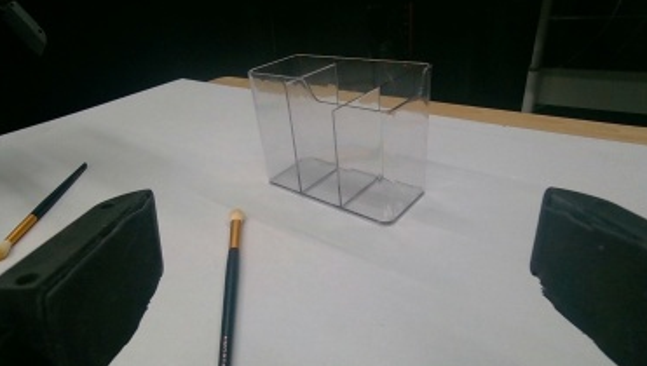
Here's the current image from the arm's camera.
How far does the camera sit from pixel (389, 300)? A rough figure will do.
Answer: Maybe 22 centimeters.
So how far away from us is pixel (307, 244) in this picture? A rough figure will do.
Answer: Estimated at 26 centimeters.
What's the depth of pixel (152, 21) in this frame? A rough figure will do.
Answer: 106 centimeters.
